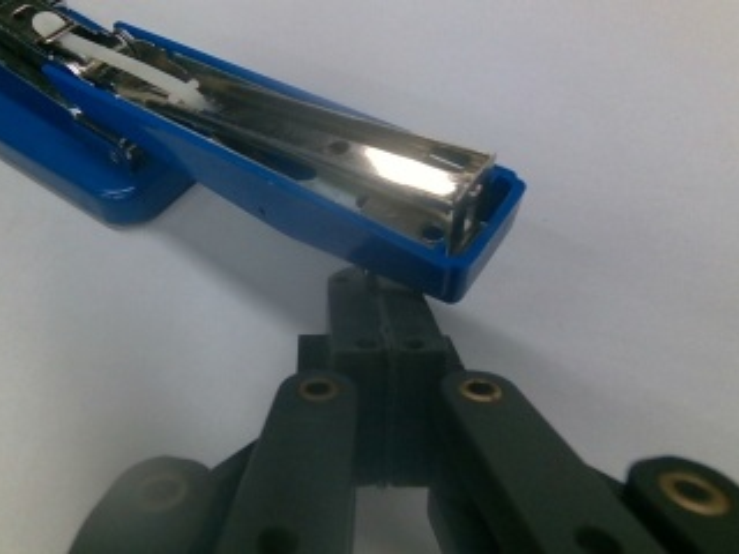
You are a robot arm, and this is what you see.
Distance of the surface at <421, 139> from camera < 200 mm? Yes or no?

Yes

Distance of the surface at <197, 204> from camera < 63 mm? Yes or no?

No

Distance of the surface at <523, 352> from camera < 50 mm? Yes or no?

No

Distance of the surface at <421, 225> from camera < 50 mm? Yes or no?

No

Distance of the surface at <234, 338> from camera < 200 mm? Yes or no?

Yes

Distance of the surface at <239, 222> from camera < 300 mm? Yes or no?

Yes

